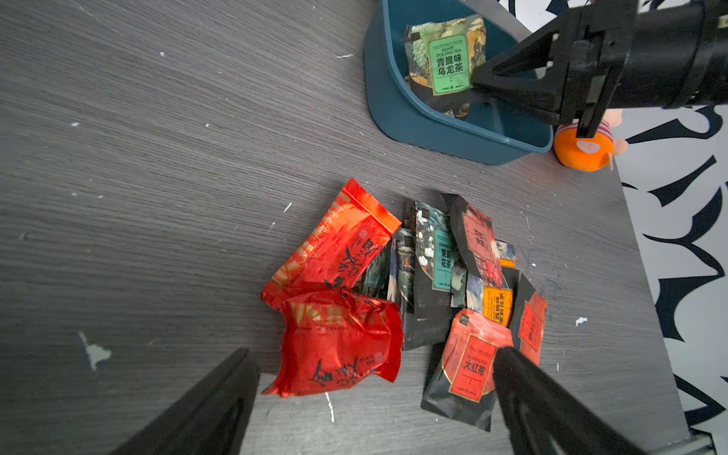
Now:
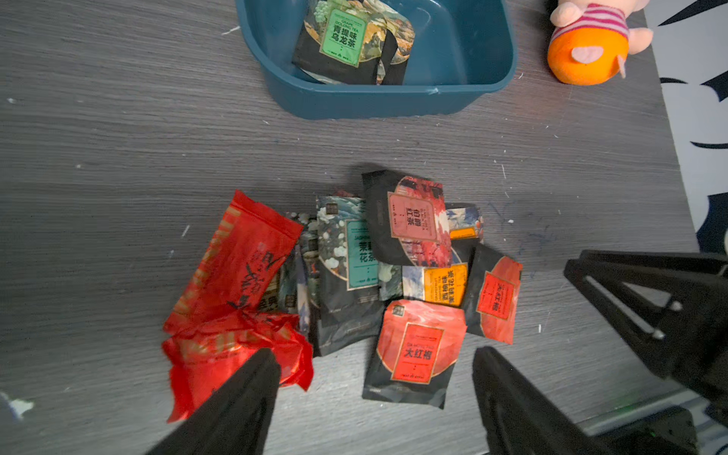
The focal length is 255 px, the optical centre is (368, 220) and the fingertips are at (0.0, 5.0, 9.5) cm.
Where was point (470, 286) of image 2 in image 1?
[515, 311]
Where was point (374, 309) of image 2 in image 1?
[444, 315]
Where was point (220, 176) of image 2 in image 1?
[322, 167]
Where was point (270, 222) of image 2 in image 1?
[374, 213]
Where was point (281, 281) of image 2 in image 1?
[366, 273]
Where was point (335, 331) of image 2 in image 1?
[415, 328]
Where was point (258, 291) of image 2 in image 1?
[355, 274]
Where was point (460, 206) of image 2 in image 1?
[498, 242]
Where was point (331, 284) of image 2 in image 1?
[421, 280]
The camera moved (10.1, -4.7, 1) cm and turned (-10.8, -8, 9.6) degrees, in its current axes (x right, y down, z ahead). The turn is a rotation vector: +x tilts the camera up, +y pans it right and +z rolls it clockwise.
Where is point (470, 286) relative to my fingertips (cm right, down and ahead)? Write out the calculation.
Same point in image 1: (515, 311)
Lens distortion: small
Without the rotation = (515, 311) rotated by (10.8, 8, -9.6) degrees = (570, 236)
Shift in x = 570 - 470 = 100 px
Pixels from centre = 570 - 368 = 202 px
Depth = (focal length · move right - pixels from centre · move ahead) / shift = (255 · 10.1 - 202 · 1) / 100 = (2575.5 - 202) / 100 = 2373.5 / 100 = 23.7 cm
Right of the camera ≈ 9.5 cm
Down from the camera ≈ 5.7 cm
From the fingertips = (right, down, depth) - fingertips = (9.5, 5.7, 23.7) - (0.0, 5.0, 9.5) = (9.5, 0.7, 14.2) cm
Would the fingertips close on that exact spot? no
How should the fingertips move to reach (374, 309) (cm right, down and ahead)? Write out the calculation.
Same point in image 1: (444, 315)
Lens distortion: small
Without the rotation = (444, 315) rotated by (10.8, 8, -9.6) degrees = (491, 250)
Shift in x = 491 - 374 = 117 px
Pixels from centre = 491 - 368 = 123 px
Depth = (focal length · move right - pixels from centre · move ahead) / shift = (255 · 10.1 - 123 · 1) / 117 = (2575.5 - 123) / 117 = 2452.5 / 117 = 21.0 cm
Right of the camera ≈ 0.5 cm
Down from the camera ≈ 6.9 cm
From the fingertips = (right, down, depth) - fingertips = (0.5, 6.9, 21.0) - (0.0, 5.0, 9.5) = (0.5, 1.9, 11.5) cm
Would the fingertips close on that exact spot? no
